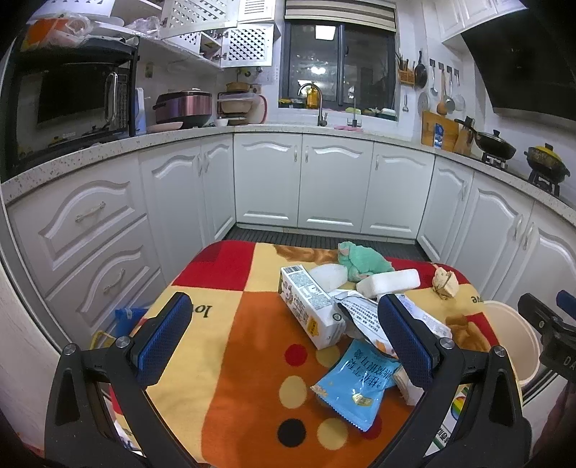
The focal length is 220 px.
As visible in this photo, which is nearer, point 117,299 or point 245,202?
point 117,299

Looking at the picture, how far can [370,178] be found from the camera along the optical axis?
1.344m

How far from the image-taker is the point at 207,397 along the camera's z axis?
17.8 cm

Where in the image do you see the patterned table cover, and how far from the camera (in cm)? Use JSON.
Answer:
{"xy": [230, 346], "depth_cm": 24.5}

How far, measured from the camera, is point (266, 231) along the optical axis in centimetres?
162.8

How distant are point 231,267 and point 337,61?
2084mm

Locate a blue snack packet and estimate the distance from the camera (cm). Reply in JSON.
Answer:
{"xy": [356, 382], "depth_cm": 18.2}

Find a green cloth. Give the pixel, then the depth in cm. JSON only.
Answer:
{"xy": [364, 261], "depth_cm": 33.6}

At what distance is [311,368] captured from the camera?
0.221 meters

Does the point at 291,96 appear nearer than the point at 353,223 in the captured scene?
No

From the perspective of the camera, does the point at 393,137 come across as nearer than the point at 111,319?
No

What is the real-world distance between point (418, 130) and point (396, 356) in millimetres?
1964

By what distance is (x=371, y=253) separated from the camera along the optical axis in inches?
13.70

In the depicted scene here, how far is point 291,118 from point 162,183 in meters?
1.383

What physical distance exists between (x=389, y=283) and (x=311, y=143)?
1201mm

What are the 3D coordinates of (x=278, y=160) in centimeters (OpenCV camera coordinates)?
(-4.4, -48.2, 137.7)

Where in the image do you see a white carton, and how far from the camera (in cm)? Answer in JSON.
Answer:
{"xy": [310, 310], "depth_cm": 24.7}

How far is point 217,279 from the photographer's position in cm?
36.0

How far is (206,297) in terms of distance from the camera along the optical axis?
0.320 metres

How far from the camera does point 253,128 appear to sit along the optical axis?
4.217 ft

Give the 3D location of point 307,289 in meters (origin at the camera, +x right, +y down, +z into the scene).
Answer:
(0.028, 0.068, 0.272)
